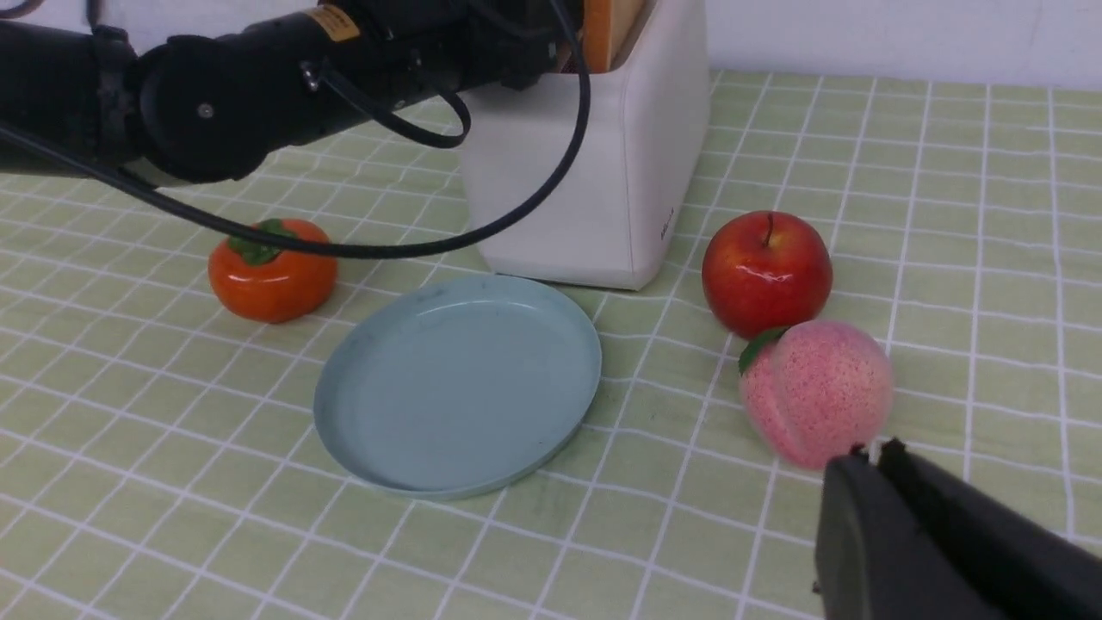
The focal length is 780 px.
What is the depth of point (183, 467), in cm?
51.2
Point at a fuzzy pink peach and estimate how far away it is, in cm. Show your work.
Location: (816, 384)
Opposite edges: (762, 435), (881, 347)
Span in pixels = √((881 − 762)² + (435 − 347)²) = 148 px
Real span ≈ 7.8 cm
Distance from the camera = focal length × real span / span in pixels = 780 × 7.8 / 148 = 41.1 cm
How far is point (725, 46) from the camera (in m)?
0.789
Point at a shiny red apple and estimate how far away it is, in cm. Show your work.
Location: (767, 276)
Opposite edges: (703, 291), (828, 250)
Span in pixels = √((828 − 703)² + (291 − 250)²) = 132 px
Real span ≈ 7.9 cm
Distance from the camera = focal length × real span / span in pixels = 780 × 7.9 / 132 = 46.7 cm
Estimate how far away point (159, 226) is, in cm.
73.0
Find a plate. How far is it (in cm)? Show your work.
Location: (457, 390)
Opposite edges: (315, 424), (601, 354)
Span in pixels = √((601 − 315)² + (424 − 354)²) = 294 px
Real span ≈ 18.9 cm
Distance from the camera = focal length × real span / span in pixels = 780 × 18.9 / 294 = 50.1 cm
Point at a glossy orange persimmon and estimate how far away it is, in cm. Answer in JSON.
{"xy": [273, 285], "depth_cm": 56.2}
